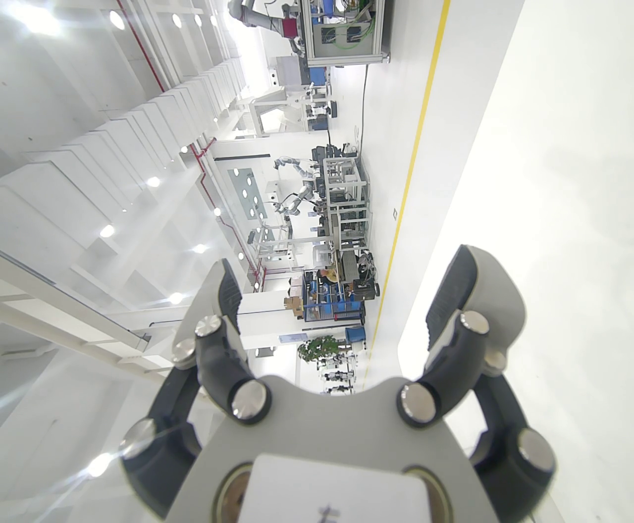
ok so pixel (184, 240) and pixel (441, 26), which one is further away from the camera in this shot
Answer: pixel (184, 240)
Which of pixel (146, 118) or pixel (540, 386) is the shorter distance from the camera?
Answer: pixel (540, 386)
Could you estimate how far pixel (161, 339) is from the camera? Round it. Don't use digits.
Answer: four hundred seventy-seven centimetres
